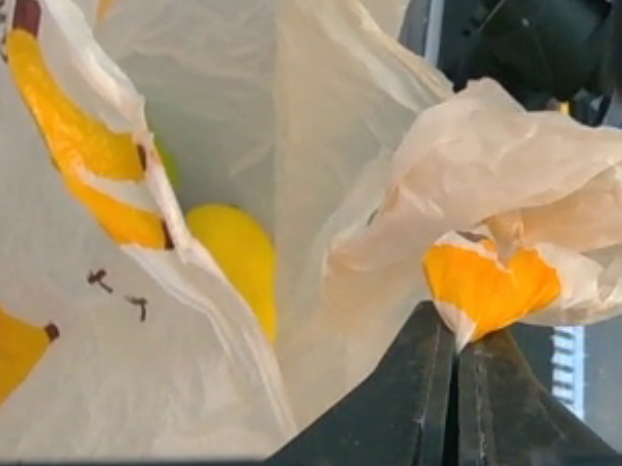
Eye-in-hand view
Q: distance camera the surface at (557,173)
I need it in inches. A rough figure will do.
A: about 6 inches
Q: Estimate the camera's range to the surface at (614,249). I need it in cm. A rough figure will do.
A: about 14 centimetres
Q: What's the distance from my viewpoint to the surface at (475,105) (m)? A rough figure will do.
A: about 0.16 metres
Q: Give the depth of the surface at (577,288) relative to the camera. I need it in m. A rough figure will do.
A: about 0.13 metres
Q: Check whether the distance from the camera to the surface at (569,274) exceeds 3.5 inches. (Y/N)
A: Y
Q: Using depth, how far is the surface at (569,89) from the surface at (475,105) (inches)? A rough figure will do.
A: about 14 inches
